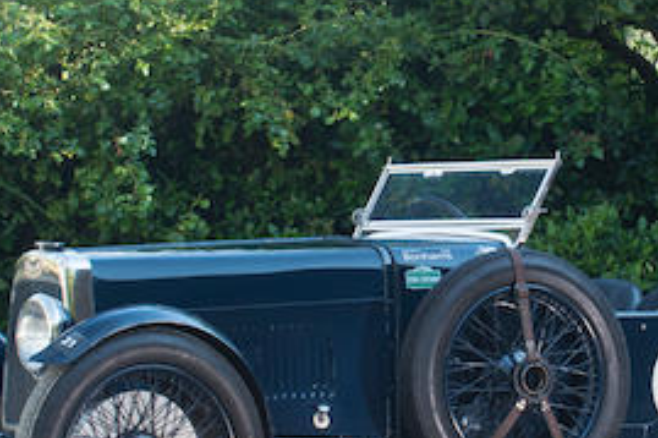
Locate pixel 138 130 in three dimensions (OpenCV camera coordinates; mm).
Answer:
(-981, -454, 9414)

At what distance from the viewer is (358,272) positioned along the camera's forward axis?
21.2 ft

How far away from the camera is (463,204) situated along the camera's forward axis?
288 inches

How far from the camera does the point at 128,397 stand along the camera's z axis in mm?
5901

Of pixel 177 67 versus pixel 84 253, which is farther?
pixel 177 67

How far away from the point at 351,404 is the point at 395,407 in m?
0.16

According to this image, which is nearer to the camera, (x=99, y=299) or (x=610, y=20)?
(x=99, y=299)

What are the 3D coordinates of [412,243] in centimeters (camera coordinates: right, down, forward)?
(31, 9, 672)

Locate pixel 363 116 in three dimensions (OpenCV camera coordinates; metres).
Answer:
(0.19, -0.56, 9.86)

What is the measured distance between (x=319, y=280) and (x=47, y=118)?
3.58 m

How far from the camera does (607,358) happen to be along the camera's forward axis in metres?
6.41

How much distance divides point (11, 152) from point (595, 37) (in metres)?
3.47

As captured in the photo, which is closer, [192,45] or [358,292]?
[358,292]

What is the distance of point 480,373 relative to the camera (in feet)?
21.1

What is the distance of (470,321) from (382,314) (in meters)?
0.31

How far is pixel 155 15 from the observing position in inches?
375

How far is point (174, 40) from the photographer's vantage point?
31.7 ft

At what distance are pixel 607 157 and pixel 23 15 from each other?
345 cm

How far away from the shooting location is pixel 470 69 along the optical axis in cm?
998

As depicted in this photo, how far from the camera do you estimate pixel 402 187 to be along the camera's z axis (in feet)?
24.8

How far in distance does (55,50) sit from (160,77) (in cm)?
62
